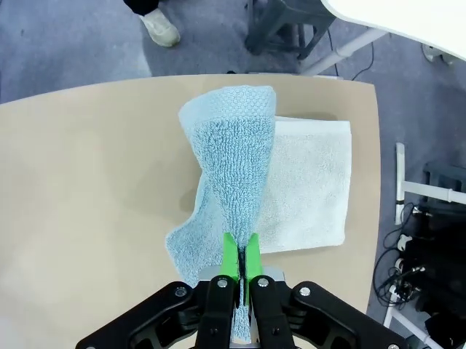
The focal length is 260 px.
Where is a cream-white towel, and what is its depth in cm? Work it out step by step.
Location: (306, 193)
Edges: (298, 248), (311, 120)
Size in pixels = √((311 - 298)² + (248 - 120)²) = 129 px
Physical size ≈ 17.8 cm
Depth = focal length × physical size / size in pixels = 260 × 17.8 / 129 = 35.9 cm
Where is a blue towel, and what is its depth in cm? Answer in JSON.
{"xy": [227, 123], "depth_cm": 12.8}
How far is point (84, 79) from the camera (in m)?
1.082
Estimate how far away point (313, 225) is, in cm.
34.6
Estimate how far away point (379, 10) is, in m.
0.371
